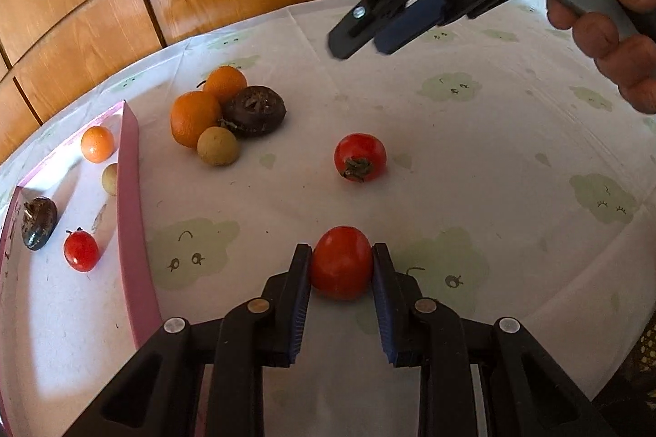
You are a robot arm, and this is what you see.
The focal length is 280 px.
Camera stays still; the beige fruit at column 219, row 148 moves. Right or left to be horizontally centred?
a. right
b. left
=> a
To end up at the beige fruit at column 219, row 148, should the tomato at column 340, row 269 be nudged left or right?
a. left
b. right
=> a
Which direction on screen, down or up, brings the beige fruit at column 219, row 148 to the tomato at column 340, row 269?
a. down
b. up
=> a
